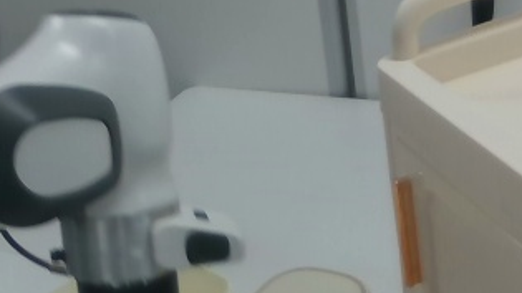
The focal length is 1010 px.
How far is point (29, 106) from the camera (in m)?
0.60
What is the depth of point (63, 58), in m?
0.64
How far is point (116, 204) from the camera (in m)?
0.68
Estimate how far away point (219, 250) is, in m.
0.70
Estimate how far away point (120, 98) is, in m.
0.65
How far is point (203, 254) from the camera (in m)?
0.70
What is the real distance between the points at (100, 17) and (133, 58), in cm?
3.4
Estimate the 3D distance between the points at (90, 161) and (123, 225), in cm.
6.6
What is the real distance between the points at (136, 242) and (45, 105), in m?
0.12
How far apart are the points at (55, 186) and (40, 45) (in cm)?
9.7
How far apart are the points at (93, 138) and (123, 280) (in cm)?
12.0
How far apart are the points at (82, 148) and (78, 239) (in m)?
0.09
